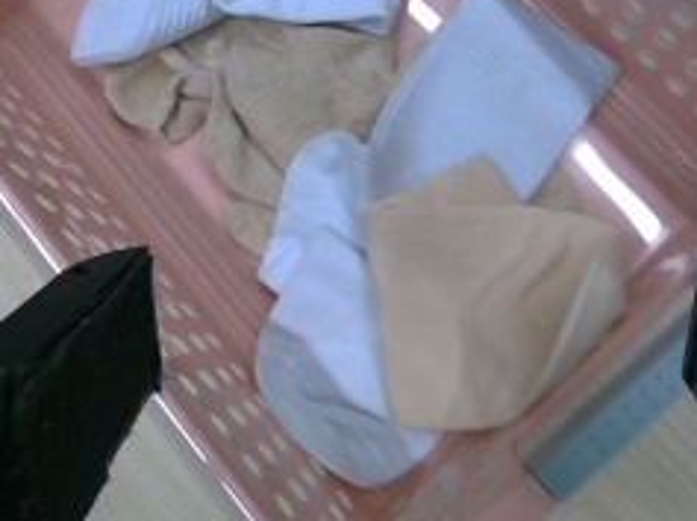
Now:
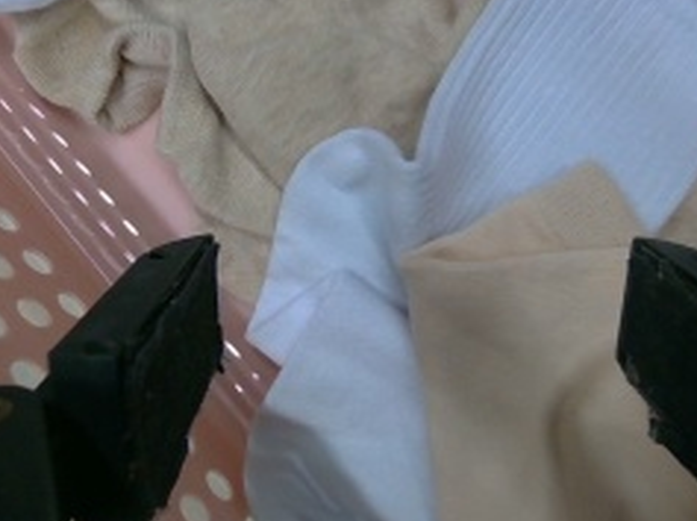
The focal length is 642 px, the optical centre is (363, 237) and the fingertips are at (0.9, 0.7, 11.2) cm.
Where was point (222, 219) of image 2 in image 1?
[243, 195]
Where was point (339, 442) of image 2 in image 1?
[321, 347]
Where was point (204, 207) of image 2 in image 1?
[232, 187]
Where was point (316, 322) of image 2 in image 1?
[304, 262]
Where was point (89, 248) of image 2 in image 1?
[146, 219]
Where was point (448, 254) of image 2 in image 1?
[391, 206]
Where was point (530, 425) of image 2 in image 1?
[446, 322]
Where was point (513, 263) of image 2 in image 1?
[432, 213]
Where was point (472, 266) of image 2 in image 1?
[406, 213]
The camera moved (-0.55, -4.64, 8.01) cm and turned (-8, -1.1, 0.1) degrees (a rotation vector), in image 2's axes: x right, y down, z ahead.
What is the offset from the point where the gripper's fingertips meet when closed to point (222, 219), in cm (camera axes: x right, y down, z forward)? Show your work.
Same point in image 1: (243, 195)
Lens distortion: small
Corrected for the turn = (243, 195) rotated by (8, 1.1, -0.1) degrees = (253, 104)
Parallax in y = 104 - 219 = -115 px
Pixels from centre = 104 - 237 = -133 px
Depth = (focal length * move down - pixels from centre * move ahead) / parallax = (642 * (-4.64) - (-133) * 8.01) / (-115) = (-2978.88 - (-1065.33)) / (-115) = -1913.55 / (-115) = 16.6 cm
Right of the camera = (x - centre x) * depth / focal length = (222 - 363) * 16.6 / 642 = -3.6 cm
Down from the camera = (y - centre y) * depth / focal length = (219 - 237) * 16.6 / 642 = -0.5 cm
From the fingertips = (right, down, depth) - fingertips = (-3.6, -0.5, 16.6) - (0.9, 0.7, 11.2) = (-4.5, -1.2, 5.4) cm
Between the fingers? no
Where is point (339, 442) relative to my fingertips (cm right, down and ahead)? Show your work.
Same point in image 1: (321, 347)
Lens distortion: small
Corrected for the turn = (321, 347) rotated by (8, 1.1, -0.1) degrees = (334, 256)
Parallax in y = 256 - 442 = -186 px
Pixels from centre = 256 - 237 = 19 px
Depth = (focal length * move down - pixels from centre * move ahead) / parallax = (642 * (-4.64) - 19 * 8.01) / (-186) = (-2978.88 - 152.19) / (-186) = -3131.07 / (-186) = 16.8 cm
Right of the camera = (x - centre x) * depth / focal length = (339 - 363) * 16.8 / 642 = -0.6 cm
Down from the camera = (y - centre y) * depth / focal length = (442 - 237) * 16.8 / 642 = 5.4 cm
From the fingertips = (right, down, depth) - fingertips = (-0.6, 5.4, 16.8) - (0.9, 0.7, 11.2) = (-1.5, 4.7, 5.6) cm
Between the fingers? no
